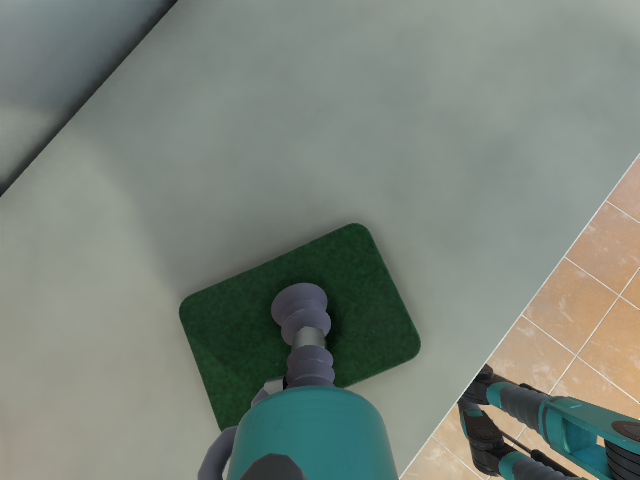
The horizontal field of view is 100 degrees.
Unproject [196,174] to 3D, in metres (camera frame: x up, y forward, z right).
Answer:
(0.040, 0.163, -0.075)

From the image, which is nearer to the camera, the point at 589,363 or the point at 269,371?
the point at 269,371

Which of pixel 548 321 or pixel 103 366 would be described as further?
pixel 548 321

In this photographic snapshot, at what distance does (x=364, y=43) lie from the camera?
167 millimetres

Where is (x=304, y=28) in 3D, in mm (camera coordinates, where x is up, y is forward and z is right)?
(134, 170, -10)

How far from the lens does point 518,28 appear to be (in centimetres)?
16.2

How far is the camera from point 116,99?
0.172m

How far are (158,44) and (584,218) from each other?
0.277m

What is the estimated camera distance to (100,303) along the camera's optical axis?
6.18 inches

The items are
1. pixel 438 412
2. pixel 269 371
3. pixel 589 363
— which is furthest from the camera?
pixel 589 363

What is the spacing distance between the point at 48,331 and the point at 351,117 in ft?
0.716

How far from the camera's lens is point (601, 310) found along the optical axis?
124.7 centimetres

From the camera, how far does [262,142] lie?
0.163 meters

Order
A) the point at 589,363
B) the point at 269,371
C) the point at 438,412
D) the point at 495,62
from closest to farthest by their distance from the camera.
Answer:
1. the point at 269,371
2. the point at 438,412
3. the point at 495,62
4. the point at 589,363

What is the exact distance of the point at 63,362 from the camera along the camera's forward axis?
0.506 ft

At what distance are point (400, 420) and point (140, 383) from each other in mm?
143

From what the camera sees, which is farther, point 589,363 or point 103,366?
point 589,363

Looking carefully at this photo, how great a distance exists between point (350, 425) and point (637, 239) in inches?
76.00

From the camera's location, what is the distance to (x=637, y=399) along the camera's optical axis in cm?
119.5

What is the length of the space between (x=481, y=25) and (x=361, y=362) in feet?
0.674

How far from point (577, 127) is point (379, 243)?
5.14 inches

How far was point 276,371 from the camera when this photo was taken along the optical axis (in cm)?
11.6

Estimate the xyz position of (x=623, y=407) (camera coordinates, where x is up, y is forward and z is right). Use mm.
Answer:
(-744, 1194, 1348)
